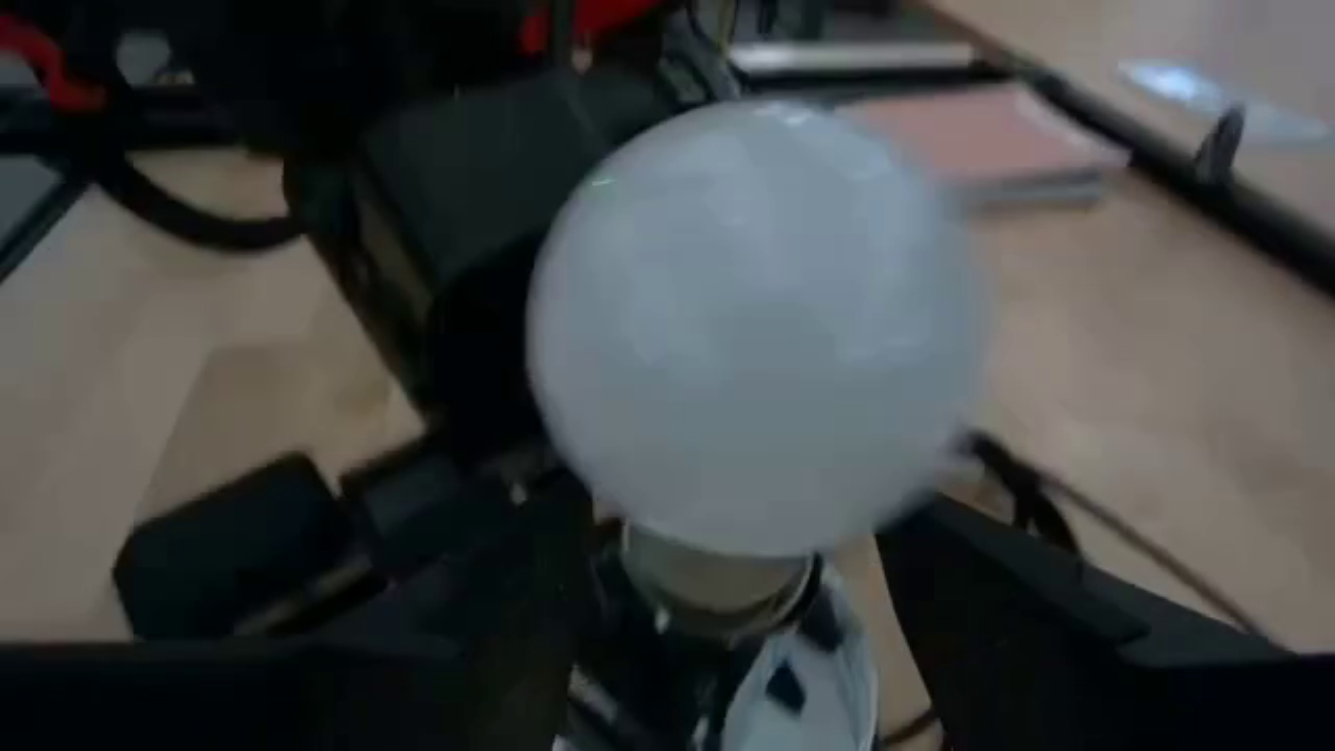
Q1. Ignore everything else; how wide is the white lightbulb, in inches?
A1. 2.1

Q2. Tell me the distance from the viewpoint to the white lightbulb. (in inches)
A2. 2.9

